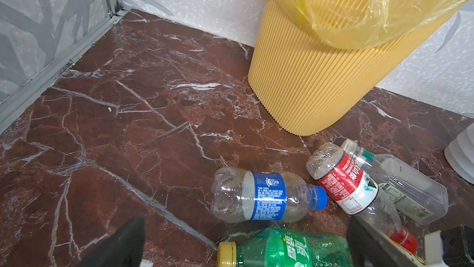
which way vertically in the image should the gripper go to move toward the green bottle at pixel 291,263, down or up? -> Down.
gripper needs to line up with the green bottle at pixel 291,263 — move left or right? -> Right.
Based on the image, should the gripper go right or left to steer clear of the blue-capped bottle at pixel 253,195? -> Left.
Assess: does a 4 centimetres forward motion of the gripper leave the fingertips short of the green bottle at pixel 291,263? (yes/no) -> Yes.
can you tell me if the green bottle at pixel 291,263 is down or up from the blue-capped bottle at pixel 253,195 in the picture? -> Down.
